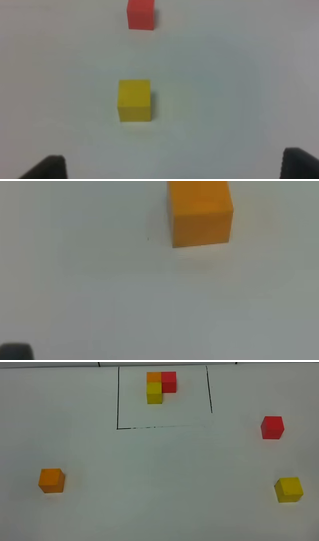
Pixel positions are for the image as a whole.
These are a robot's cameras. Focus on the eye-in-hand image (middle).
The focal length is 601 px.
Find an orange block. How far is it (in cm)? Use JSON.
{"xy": [201, 206], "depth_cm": 39.5}
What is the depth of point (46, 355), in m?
0.38
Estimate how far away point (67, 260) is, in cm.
41.6
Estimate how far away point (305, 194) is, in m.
0.46
